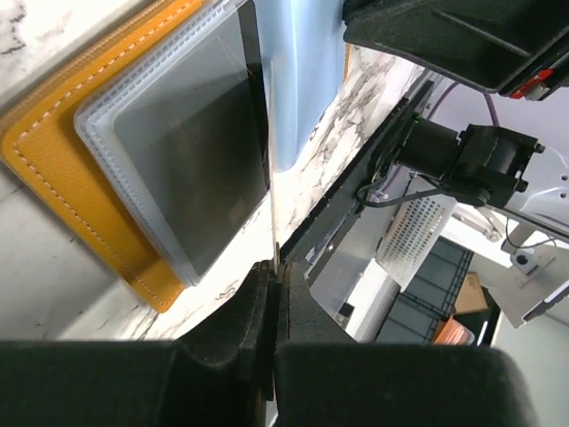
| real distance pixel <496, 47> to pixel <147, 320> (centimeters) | 18.9 |
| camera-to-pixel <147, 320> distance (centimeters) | 16.4 |
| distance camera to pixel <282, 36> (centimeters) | 12.9 |
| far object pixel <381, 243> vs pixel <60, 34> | pixel <381, 243> |
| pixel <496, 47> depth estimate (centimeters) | 17.5 |
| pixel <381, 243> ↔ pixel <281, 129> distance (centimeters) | 90.8 |
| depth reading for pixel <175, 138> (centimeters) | 10.8 |
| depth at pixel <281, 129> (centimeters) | 16.6 |
